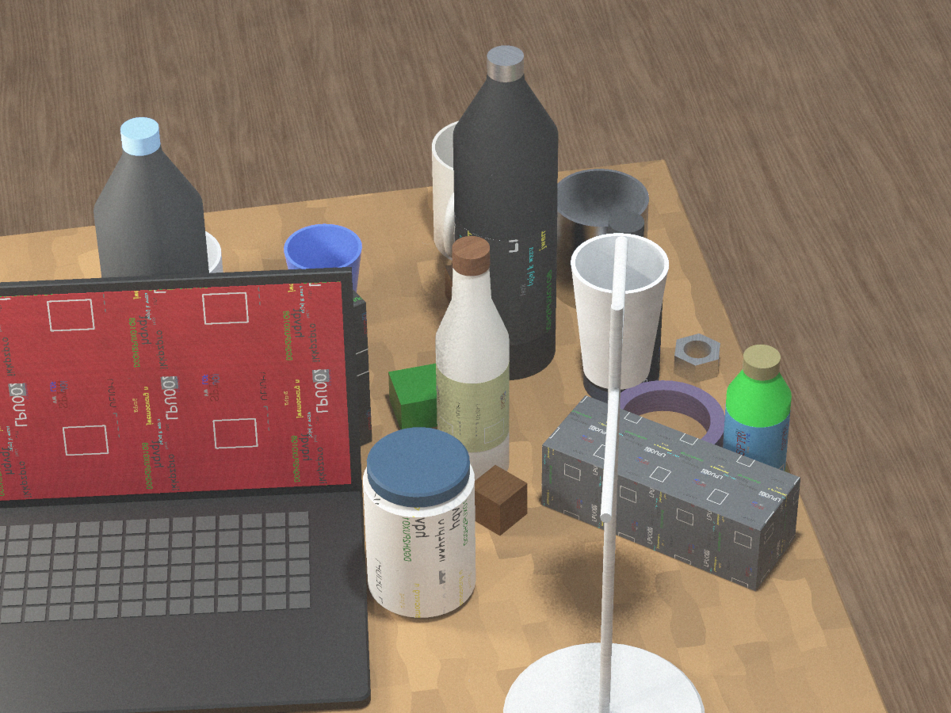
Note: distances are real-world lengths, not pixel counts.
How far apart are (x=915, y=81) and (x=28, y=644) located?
2.285 metres

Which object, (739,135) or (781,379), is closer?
(781,379)

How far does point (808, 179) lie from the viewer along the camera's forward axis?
152.50 inches

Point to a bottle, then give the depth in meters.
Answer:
[474,362], 2.174 meters

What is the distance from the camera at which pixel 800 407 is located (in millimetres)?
3494

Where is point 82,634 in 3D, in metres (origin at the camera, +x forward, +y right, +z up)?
(2.119, -0.309, -0.218)

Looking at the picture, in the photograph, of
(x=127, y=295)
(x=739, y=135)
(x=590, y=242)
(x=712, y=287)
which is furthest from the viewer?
(x=739, y=135)

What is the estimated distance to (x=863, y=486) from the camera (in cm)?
337.8

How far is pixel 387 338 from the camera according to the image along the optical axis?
241.3 cm

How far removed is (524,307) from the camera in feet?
7.604

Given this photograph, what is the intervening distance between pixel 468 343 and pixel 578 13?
2115mm

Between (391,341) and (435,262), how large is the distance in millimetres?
119

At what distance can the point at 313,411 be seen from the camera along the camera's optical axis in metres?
2.194

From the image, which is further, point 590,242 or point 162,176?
point 162,176

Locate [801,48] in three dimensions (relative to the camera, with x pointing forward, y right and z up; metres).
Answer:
(4.131, 0.499, 0.471)

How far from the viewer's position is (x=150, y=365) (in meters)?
2.160

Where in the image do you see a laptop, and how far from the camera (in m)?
(181, 495), 2.234 m

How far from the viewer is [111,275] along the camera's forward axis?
2.182 meters

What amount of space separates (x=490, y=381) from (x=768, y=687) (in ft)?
1.100
